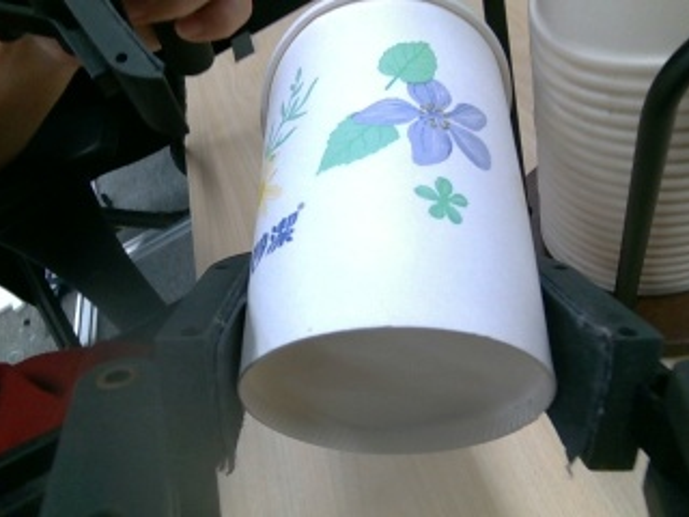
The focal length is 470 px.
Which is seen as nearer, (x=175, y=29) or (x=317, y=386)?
(x=317, y=386)

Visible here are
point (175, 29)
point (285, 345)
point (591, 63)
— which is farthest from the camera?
point (175, 29)

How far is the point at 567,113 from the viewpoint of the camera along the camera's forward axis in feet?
0.430

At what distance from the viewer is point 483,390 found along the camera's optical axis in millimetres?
68

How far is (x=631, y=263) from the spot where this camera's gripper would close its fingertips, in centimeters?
8.0

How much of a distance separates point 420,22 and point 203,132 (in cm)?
33.0

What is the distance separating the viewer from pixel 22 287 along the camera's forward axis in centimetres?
124.2

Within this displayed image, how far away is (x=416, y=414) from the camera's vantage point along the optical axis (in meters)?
0.076

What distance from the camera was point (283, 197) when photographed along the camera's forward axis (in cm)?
7.2

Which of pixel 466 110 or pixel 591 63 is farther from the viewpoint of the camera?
pixel 591 63

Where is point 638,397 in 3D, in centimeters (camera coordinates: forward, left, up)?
(6.3, -4.0, -1.9)

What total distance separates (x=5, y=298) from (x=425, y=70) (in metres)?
1.778

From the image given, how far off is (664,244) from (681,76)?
0.079m

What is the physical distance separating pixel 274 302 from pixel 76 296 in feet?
4.919

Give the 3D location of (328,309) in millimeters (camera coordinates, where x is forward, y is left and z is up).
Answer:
(57, 2, -6)

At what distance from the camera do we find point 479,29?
9.6cm

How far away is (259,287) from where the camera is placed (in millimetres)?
68

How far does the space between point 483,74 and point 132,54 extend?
0.079 meters

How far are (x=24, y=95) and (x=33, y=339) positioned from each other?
1.274 metres

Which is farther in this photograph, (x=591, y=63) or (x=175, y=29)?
(x=175, y=29)

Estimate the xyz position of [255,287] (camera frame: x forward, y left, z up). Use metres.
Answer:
(0.069, 0.013, -0.004)

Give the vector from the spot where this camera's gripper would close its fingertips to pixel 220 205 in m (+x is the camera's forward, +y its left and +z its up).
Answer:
(0.208, 0.093, 0.042)

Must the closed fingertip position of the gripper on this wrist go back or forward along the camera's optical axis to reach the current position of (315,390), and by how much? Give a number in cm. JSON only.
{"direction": "back", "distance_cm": 4.3}

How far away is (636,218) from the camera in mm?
121

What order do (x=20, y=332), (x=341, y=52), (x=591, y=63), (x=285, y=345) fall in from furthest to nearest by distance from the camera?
(x=20, y=332)
(x=591, y=63)
(x=341, y=52)
(x=285, y=345)

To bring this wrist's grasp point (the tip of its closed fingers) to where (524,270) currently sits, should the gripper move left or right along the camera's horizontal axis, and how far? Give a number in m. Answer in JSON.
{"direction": "right", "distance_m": 0.017}

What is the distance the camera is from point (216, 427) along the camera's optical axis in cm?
6.2
